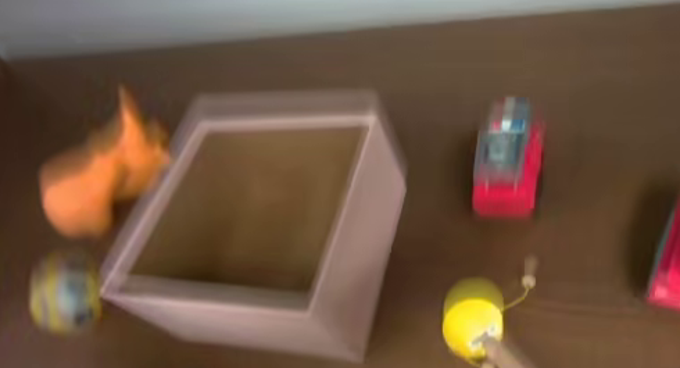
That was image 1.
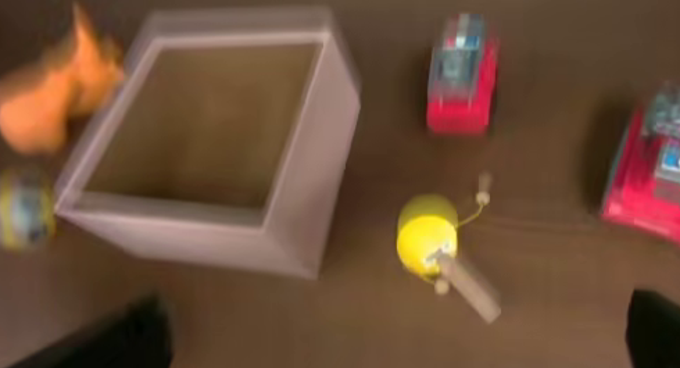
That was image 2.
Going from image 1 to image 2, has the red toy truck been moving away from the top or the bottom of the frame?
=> the bottom
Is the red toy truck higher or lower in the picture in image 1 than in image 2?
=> lower
